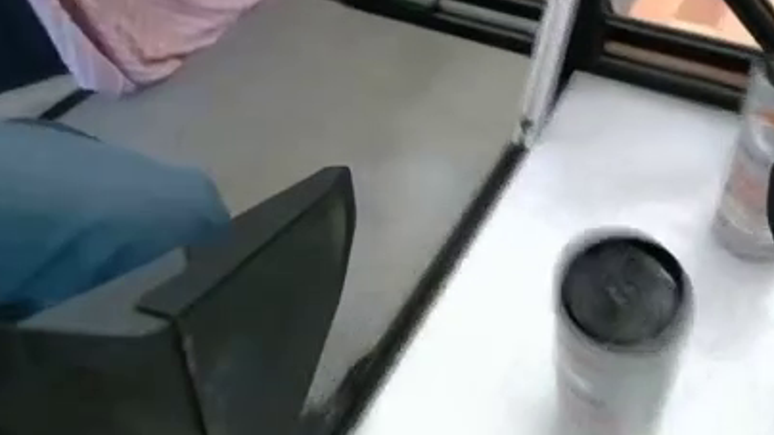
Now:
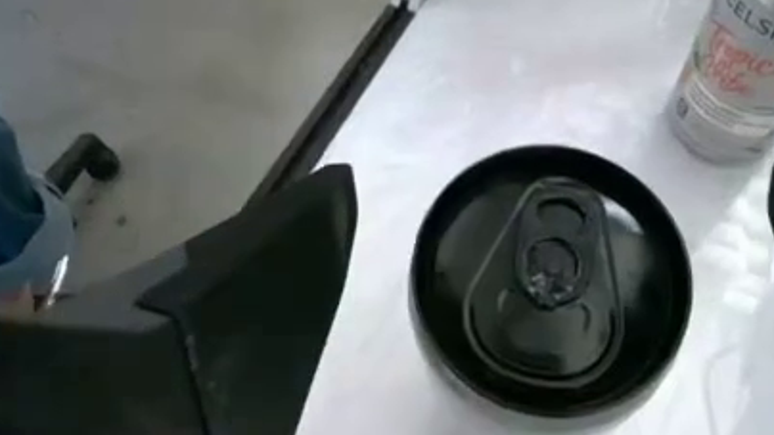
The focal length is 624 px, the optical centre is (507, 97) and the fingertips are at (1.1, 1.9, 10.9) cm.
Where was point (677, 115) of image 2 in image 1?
[719, 224]
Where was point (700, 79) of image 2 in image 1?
[731, 199]
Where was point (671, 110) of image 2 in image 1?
[716, 220]
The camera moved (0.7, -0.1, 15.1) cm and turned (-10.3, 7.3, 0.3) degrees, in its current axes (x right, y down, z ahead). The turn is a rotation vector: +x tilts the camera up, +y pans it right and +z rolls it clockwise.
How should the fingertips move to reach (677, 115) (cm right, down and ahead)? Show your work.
Match in image 1: (719, 224)
Lens distortion: small
With the camera's turn undone = (719, 224) rotated by (10.3, -7.3, -0.3) degrees = (631, 107)
Disparity in x = 631 - 677 = -46 px
Pixels from centre = 631 - 507 = 124 px
Depth = (focal length × move right - pixels from centre × move ahead) / disparity = (624 × 0.7 - 124 × 15.1) / (-46) = (436.8 - 1872.4) / (-46) = -1435.6 / (-46) = 31.2 cm
Right of the camera = (x - centre x) × depth / focal length = (677 - 507) × 31.2 / 624 = 8.5 cm
Down from the camera = (y - centre y) × depth / focal length = (115 - 97) × 31.2 / 624 = 0.9 cm
From the fingertips = (right, down, depth) - fingertips = (8.5, 0.9, 31.2) - (1.1, 1.9, 10.9) = (7.4, -1.0, 20.3) cm
Between the fingers? no
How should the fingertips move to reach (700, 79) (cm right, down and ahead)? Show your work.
Match in image 1: (731, 199)
Lens distortion: small
With the camera's turn undone = (731, 199) rotated by (10.3, -7.3, -0.3) degrees = (643, 83)
Disparity in x = 643 - 700 = -57 px
Pixels from centre = 643 - 507 = 136 px
Depth = (focal length × move right - pixels from centre × move ahead) / disparity = (624 × 0.7 - 136 × 15.1) / (-57) = (436.8 - 2053.6) / (-57) = -1616.8 / (-57) = 28.4 cm
Right of the camera = (x - centre x) × depth / focal length = (700 - 507) × 28.4 / 624 = 8.8 cm
Down from the camera = (y - centre y) × depth / focal length = (79 - 97) × 28.4 / 624 = -0.8 cm
From the fingertips = (right, down, depth) - fingertips = (8.8, -0.8, 28.4) - (1.1, 1.9, 10.9) = (7.7, -2.7, 17.5) cm
Between the fingers? no
